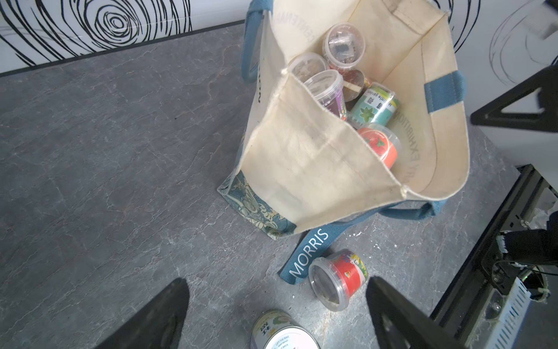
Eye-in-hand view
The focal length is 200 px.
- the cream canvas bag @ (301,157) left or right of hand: right
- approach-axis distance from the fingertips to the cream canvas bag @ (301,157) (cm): 9.3
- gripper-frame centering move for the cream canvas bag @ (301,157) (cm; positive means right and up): [2.1, 2.6]
